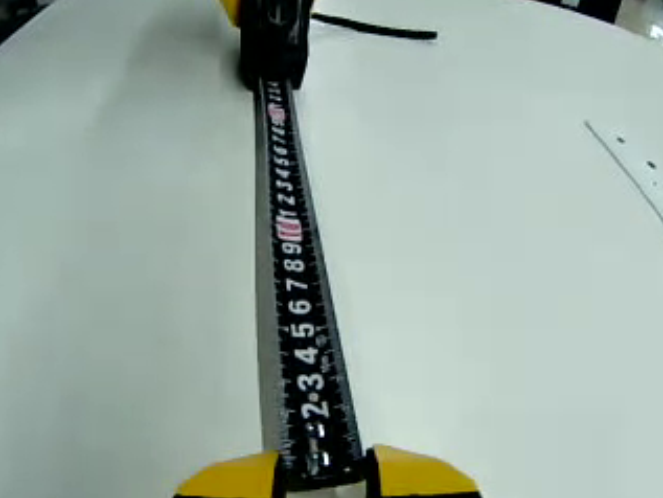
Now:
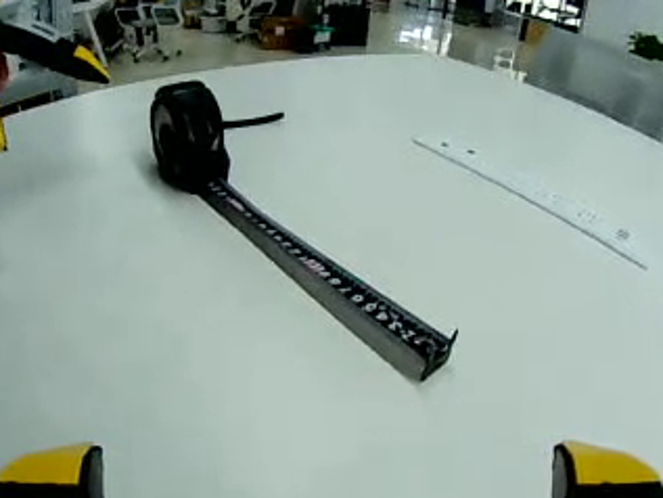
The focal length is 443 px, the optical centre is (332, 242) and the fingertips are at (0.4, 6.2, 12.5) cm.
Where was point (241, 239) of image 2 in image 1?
[251, 156]
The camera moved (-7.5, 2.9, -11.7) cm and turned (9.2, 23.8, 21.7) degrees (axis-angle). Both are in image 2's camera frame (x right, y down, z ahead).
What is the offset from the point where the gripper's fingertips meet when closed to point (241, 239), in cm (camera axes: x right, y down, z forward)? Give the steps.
In image 1: (251, 156)
Lens distortion: small
With the camera's turn undone = (251, 156) rotated by (-9.2, -23.8, -21.7) degrees = (20, 300)
Disparity in x = 20 - 241 = -221 px
Pixels from centre = 20 - 332 = -312 px
Depth = (focal length * move right - pixels from centre * move ahead) / disparity = (443 * (-7.5) - (-312) * (-11.7)) / (-221) = (-3322.5 - 3650.4) / (-221) = -6972.9 / (-221) = 31.6 cm
Right of the camera = (x - centre x) * depth / focal length = (241 - 332) * 31.6 / 443 = -6.5 cm
Down from the camera = (y - centre y) * depth / focal length = (239 - 242) * 31.6 / 443 = -0.2 cm
From the fingertips = (right, down, depth) - fingertips = (-6.5, -0.2, 31.6) - (0.4, 6.2, 12.5) = (-6.9, -6.4, 19.1) cm
If I closed now, would that point be between the fingertips? no
